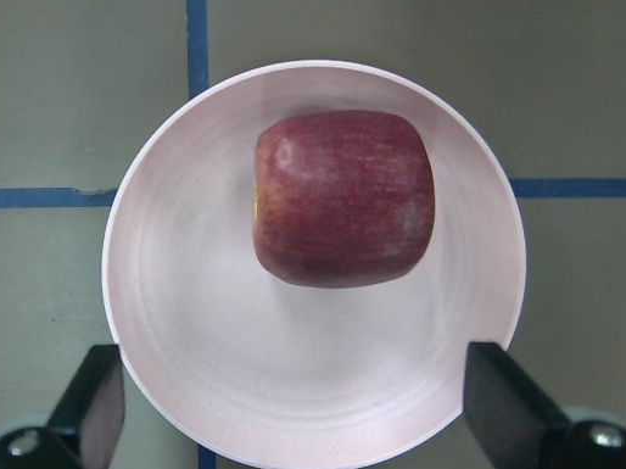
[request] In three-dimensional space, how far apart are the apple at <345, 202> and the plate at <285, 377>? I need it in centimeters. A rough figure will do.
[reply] Close to 13 centimeters.
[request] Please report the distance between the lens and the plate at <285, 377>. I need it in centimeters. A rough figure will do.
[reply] Roughly 29 centimeters.
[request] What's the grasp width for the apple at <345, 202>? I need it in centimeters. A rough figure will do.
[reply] 7 centimeters, roughly.
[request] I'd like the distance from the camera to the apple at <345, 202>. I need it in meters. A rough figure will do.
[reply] 0.20 meters or so.
